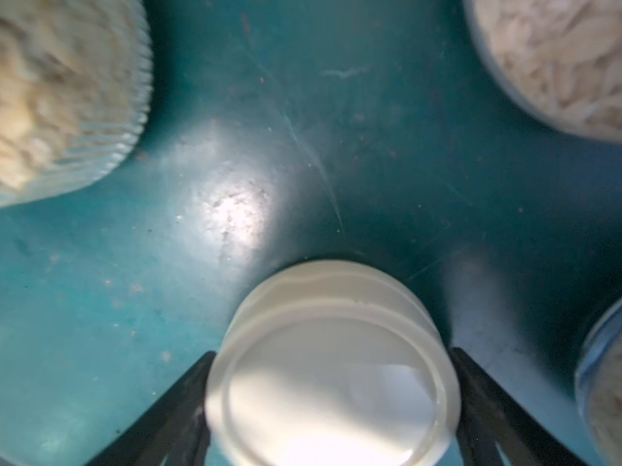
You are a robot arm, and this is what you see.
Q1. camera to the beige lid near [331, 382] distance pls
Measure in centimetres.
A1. 7.6 cm

